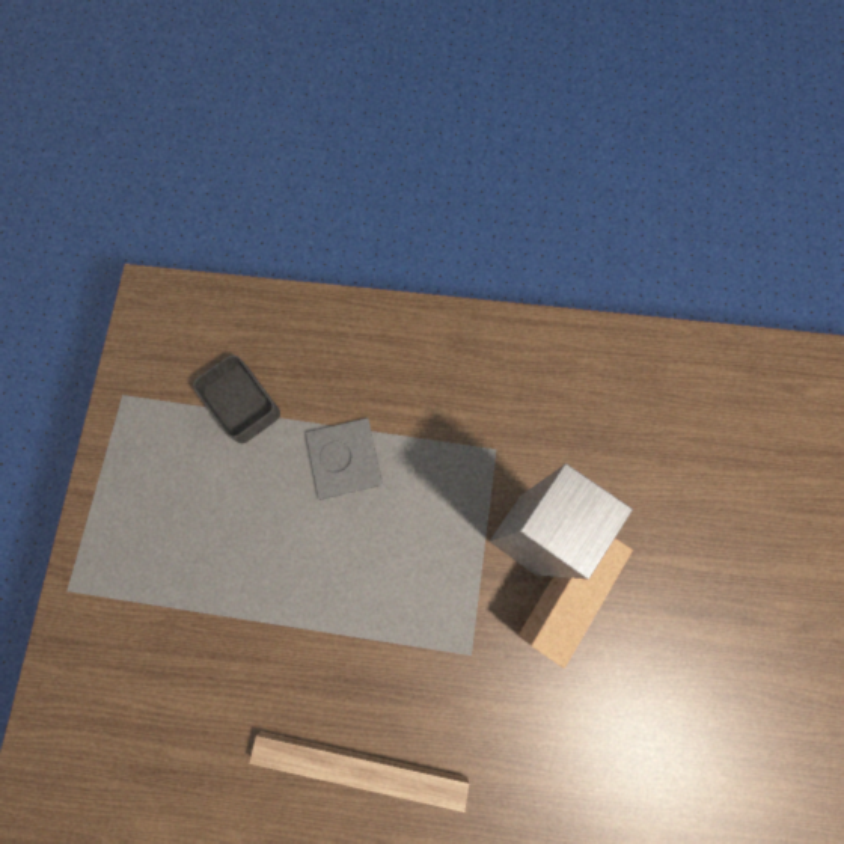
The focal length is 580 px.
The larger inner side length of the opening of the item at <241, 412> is 8.2 cm.
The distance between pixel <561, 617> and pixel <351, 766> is 25.7 cm.
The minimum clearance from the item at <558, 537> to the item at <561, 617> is 1.6 cm.
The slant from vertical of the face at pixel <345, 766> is 89°.
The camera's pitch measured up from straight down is 14°.
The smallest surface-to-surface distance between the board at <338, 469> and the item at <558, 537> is 13.4 cm.
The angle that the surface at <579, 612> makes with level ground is 0°.
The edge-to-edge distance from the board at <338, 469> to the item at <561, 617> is 21.2 cm.
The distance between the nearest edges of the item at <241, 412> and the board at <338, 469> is 3.8 cm.
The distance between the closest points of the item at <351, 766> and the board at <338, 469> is 24.3 cm.
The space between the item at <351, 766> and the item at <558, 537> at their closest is 21.3 cm.
